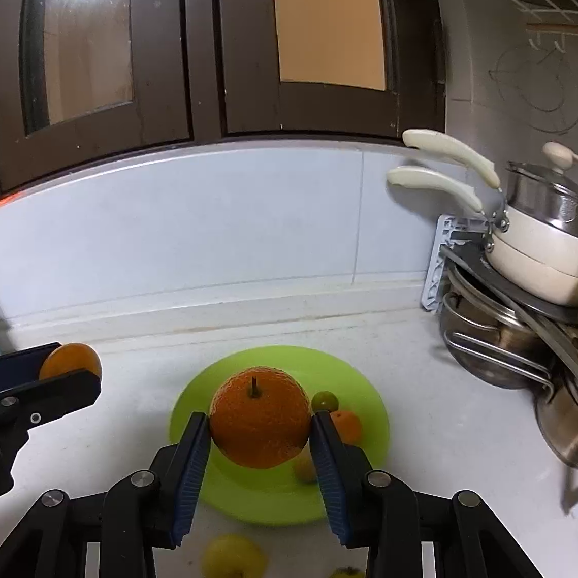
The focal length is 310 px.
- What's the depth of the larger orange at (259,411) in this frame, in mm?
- Approximately 106 mm.
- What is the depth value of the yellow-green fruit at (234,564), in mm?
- It's about 169 mm away.
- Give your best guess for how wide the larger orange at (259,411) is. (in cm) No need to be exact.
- Around 4 cm across.
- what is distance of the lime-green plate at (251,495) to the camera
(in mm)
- I'd say 244 mm.
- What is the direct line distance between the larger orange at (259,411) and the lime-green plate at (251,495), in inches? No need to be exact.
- Roughly 7 in in a straight line.
